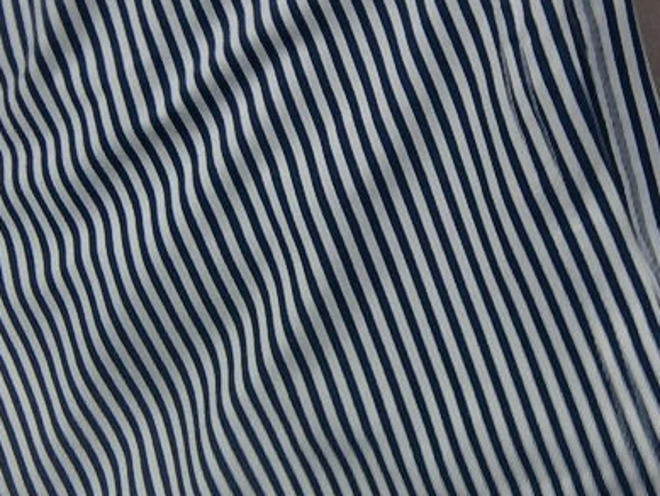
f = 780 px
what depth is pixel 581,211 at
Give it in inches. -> 9.1
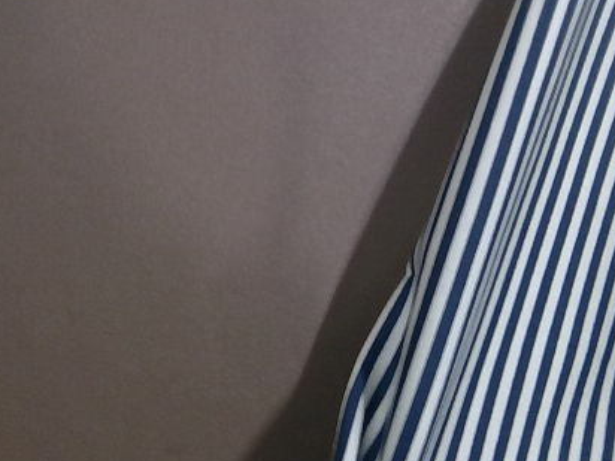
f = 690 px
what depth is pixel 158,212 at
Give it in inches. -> 7.1
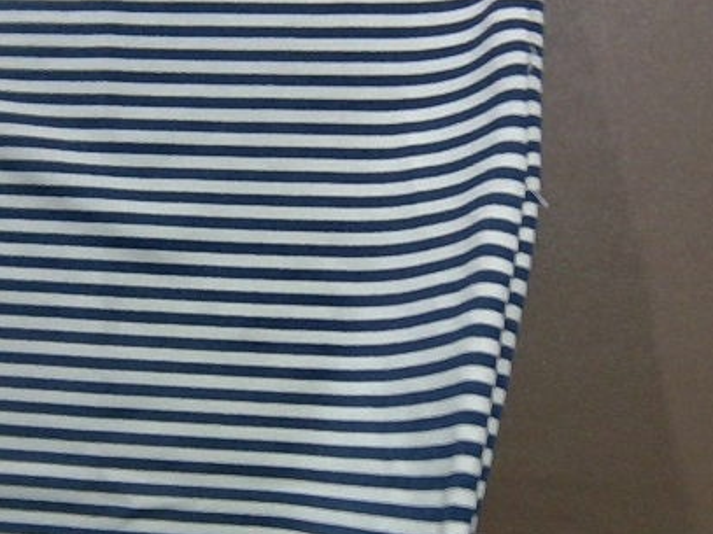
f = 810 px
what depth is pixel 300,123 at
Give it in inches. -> 8.2
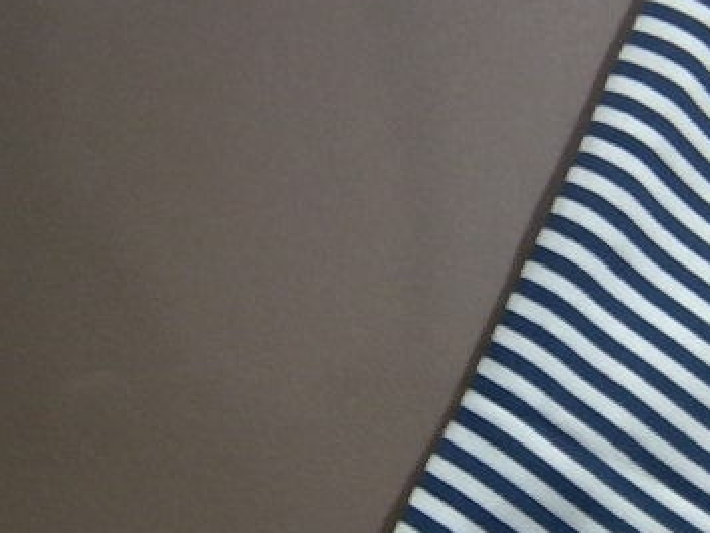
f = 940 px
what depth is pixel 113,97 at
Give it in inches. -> 6.4
